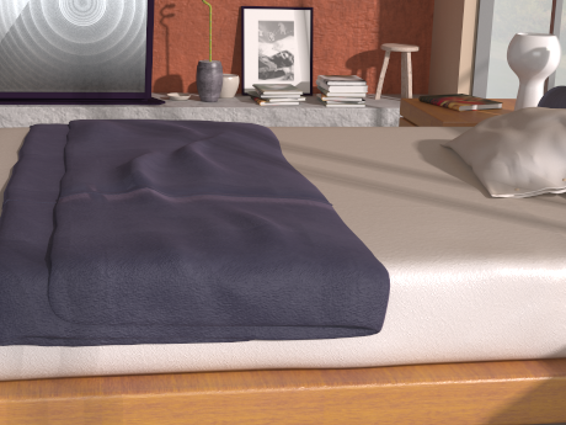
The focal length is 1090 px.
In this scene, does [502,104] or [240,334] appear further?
[502,104]

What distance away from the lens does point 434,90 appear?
714 cm

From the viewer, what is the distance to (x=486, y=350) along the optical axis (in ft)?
8.48

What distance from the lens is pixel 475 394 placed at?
2.53m

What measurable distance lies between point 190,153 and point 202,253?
0.94 meters

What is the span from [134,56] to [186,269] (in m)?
4.22

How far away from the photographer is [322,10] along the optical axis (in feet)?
23.0

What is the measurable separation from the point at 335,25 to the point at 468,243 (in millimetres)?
4559

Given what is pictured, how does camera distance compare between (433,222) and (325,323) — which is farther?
(433,222)

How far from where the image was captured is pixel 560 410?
2585 millimetres

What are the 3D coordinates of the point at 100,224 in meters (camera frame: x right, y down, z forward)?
(-0.44, 0.03, 2.62)

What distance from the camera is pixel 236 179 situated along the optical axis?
3158 millimetres

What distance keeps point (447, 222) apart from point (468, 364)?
1.39 ft

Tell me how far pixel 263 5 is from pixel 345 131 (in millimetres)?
3003

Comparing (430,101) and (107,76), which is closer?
(430,101)

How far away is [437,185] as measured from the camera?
329 cm

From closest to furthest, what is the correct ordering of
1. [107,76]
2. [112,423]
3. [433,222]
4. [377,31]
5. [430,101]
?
[112,423] → [433,222] → [430,101] → [107,76] → [377,31]

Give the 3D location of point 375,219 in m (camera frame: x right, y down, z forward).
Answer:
(0.24, 0.02, 2.86)

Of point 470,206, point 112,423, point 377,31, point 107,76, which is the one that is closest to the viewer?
point 112,423

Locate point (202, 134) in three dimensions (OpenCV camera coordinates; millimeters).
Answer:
(-280, -269, 3804)

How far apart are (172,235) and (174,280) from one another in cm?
19

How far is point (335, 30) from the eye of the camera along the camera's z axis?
7064 millimetres

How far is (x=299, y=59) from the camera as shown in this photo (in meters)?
7.00
